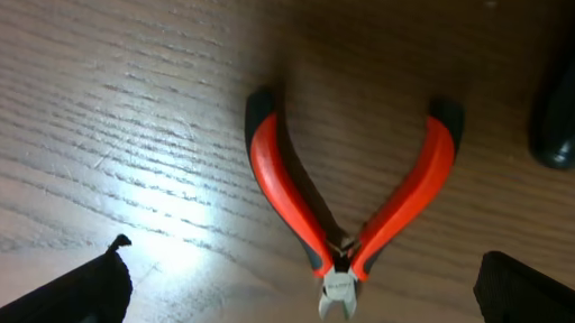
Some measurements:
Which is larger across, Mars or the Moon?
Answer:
Mars is larger, at roughly twice the Moon's diameter.
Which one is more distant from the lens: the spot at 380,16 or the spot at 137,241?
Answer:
spot at 137,241
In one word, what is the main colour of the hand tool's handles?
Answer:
Red
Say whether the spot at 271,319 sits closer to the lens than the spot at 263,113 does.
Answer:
No
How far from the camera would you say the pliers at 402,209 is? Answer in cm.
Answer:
14.0
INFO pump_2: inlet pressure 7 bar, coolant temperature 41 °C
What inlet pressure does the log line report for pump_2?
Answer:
7 bar
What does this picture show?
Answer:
A pair of pliers with red and black handles lies on a brown wood-grain surface, between the black fingers of a gripper, with part of a dark glossy object at the right edge.
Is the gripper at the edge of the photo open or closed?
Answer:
It's open
